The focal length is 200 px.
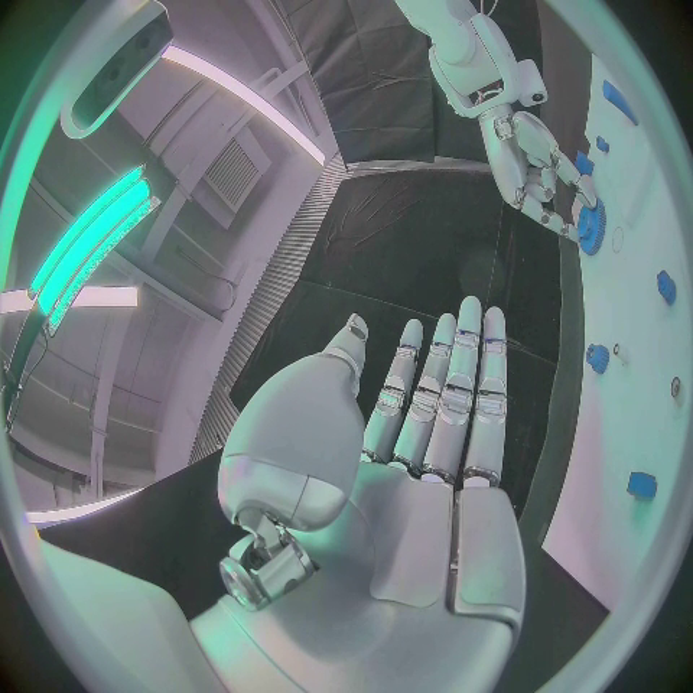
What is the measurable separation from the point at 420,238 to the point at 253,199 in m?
1.769

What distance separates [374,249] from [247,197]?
1.624m

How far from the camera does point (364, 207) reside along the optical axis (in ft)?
3.548

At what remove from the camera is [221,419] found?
1115 mm

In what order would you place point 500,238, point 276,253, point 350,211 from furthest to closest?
point 276,253 → point 350,211 → point 500,238

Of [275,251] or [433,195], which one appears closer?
[433,195]

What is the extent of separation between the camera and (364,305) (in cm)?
86.6

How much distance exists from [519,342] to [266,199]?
2.228 m

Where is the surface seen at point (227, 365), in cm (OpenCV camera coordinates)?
(-88.6, 9.6, 126.7)

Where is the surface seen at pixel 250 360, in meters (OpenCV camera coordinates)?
(-0.587, 0.051, 1.083)

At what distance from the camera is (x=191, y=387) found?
142.9cm

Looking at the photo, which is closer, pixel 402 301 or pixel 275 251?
pixel 402 301

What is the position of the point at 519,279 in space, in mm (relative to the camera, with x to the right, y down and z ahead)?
(661, -219, 575)

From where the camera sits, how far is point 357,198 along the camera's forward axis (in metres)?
1.143

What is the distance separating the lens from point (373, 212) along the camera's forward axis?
1.030m

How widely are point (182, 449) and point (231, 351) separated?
0.888 metres

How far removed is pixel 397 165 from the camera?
1.077m

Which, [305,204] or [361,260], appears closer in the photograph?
[361,260]

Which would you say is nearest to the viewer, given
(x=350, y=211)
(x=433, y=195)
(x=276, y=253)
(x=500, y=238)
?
(x=500, y=238)

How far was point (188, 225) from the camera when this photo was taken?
1308mm

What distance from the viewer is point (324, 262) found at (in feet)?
3.574

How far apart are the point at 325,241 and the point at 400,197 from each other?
1.641 feet

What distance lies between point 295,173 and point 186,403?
84.05 inches
